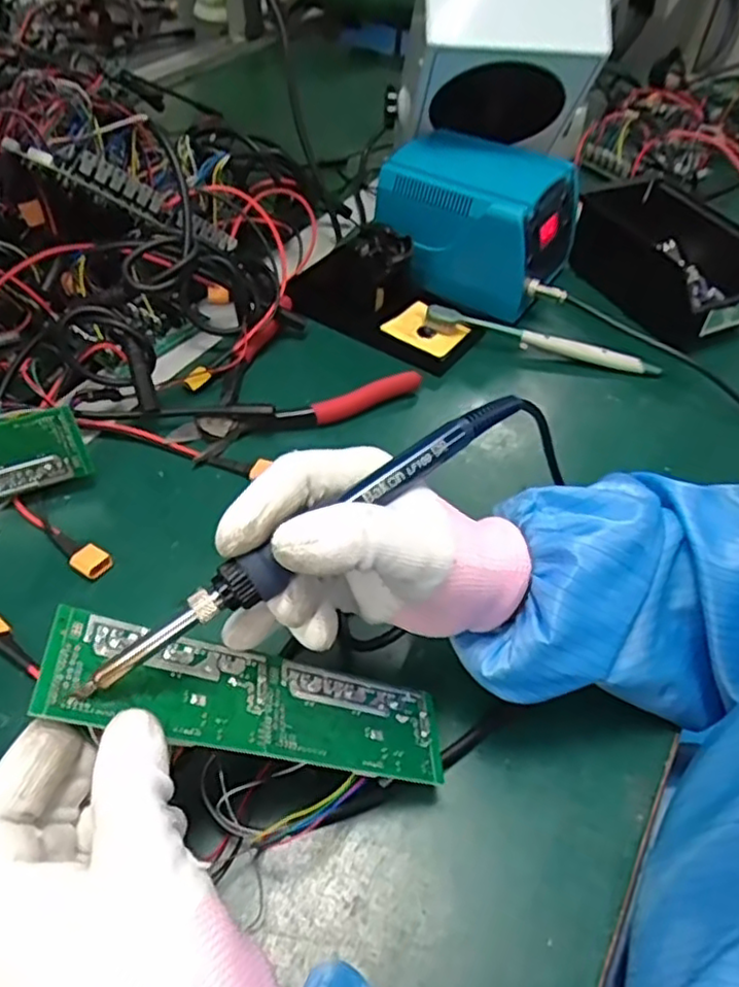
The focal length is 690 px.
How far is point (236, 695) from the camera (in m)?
0.282
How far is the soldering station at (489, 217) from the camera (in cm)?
58.1
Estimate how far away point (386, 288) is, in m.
0.505
